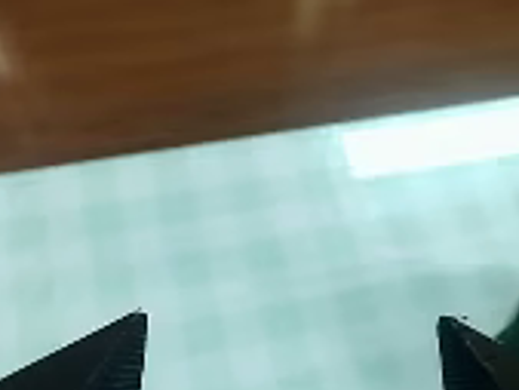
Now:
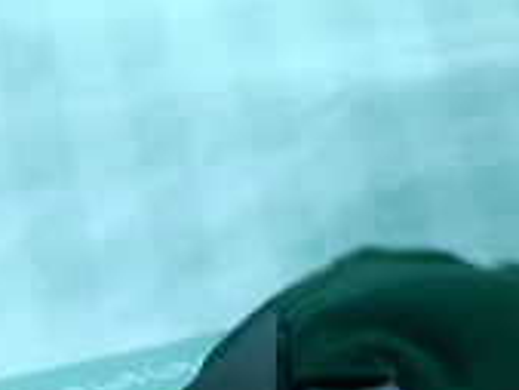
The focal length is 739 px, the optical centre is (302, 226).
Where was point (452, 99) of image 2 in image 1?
[353, 309]
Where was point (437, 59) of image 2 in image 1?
[341, 281]
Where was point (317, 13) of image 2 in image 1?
[250, 255]
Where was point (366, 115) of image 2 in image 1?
[286, 323]
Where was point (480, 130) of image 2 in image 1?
[375, 330]
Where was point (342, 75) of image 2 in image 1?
[268, 296]
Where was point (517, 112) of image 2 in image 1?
[405, 315]
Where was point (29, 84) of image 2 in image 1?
[40, 314]
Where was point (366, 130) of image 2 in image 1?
[286, 334]
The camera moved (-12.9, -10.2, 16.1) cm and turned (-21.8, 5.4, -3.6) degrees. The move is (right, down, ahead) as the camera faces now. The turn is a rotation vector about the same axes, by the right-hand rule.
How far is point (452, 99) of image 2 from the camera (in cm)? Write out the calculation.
In image 1: (353, 309)
Lens distortion: small
With the camera's turn undone = (353, 309) rotated by (21.8, -5.4, 3.6) degrees = (287, 24)
Shift in x = 287 - 452 = -165 px
Pixels from centre = 287 - 302 = -15 px
Depth = (focal length * move right - pixels from centre * move ahead) / shift = (739 * (-12.9) - (-15) * 16.1) / (-165) = (-9533.1 - (-241.5)) / (-165) = -9291.6 / (-165) = 56.3 cm
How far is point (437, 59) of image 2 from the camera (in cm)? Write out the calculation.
In image 1: (341, 281)
Lens distortion: small
With the camera's turn undone = (341, 281) rotated by (21.8, -5.4, 3.6) degrees = (276, -7)
Shift in x = 276 - 437 = -161 px
Pixels from centre = 276 - 302 = -26 px
Depth = (focal length * move right - pixels from centre * move ahead) / shift = (739 * (-12.9) - (-26) * 16.1) / (-161) = (-9533.1 - (-418.6)) / (-161) = -9114.5 / (-161) = 56.6 cm
